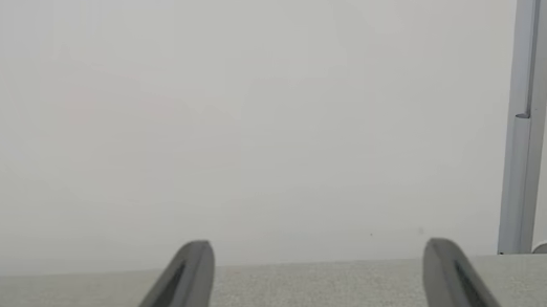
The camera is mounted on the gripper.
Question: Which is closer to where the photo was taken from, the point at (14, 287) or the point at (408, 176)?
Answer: The point at (14, 287)

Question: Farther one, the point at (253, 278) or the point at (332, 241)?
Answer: The point at (332, 241)

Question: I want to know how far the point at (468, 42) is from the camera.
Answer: About 23.7 inches

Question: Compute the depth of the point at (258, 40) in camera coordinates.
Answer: About 24.2 inches

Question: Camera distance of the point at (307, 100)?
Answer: About 25.0 inches

